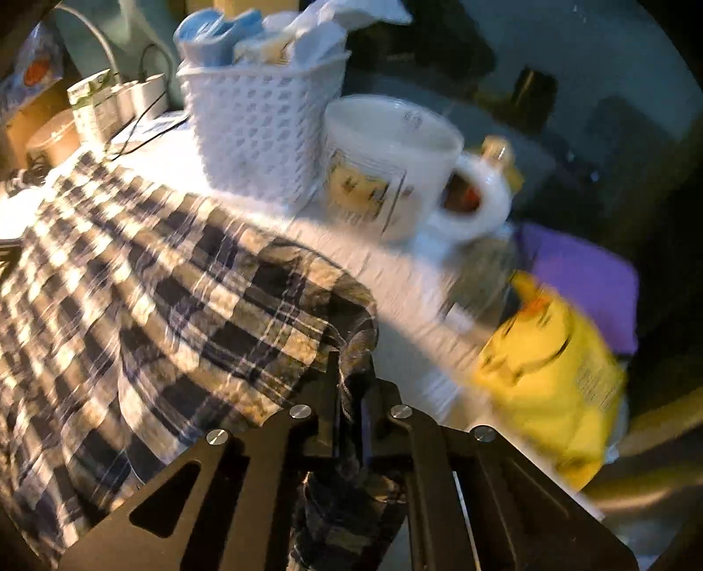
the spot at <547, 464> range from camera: 0.092 metres
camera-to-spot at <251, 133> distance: 0.154 metres
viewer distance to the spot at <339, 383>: 0.096 metres
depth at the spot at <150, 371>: 0.105 metres
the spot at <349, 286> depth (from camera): 0.133 metres
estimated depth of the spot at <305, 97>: 0.127 metres
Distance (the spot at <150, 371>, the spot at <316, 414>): 0.091 metres
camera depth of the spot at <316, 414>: 0.079 metres
